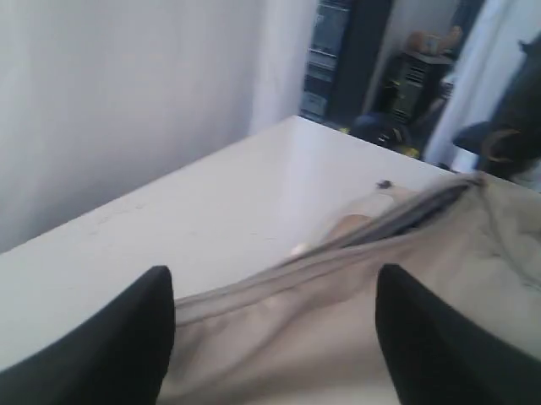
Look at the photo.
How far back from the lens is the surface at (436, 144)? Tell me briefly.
Its depth is about 184.1 cm.
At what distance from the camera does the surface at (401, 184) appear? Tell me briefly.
It's roughly 71.0 cm from the lens.
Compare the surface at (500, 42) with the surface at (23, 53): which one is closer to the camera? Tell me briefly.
The surface at (23, 53), by the look of it.
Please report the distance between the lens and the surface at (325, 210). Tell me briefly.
I'd estimate 62.0 cm.
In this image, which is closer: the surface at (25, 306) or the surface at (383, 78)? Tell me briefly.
Closer: the surface at (25, 306)
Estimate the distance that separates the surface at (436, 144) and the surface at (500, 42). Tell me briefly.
Close to 46.8 cm.
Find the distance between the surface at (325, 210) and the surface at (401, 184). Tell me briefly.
Looks like 17.3 cm.
